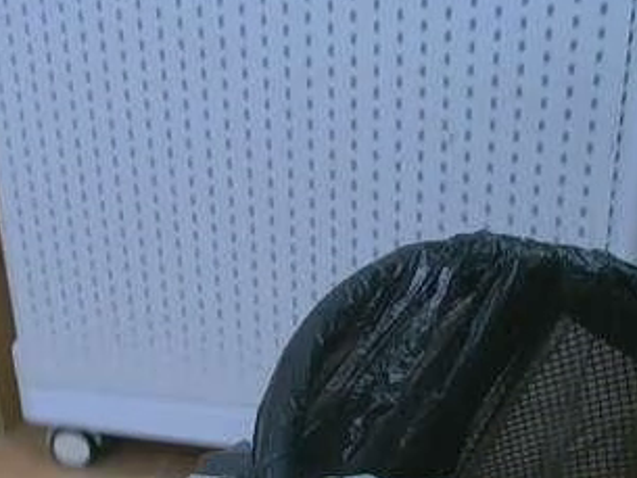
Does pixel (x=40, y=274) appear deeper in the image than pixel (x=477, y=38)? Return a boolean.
true
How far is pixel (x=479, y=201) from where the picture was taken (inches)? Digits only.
25.0
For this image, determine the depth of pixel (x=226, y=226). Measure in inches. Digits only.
26.9
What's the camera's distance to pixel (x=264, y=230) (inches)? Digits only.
26.7
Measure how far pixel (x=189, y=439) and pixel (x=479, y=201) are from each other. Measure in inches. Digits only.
13.8
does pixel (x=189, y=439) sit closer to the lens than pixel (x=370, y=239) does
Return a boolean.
false
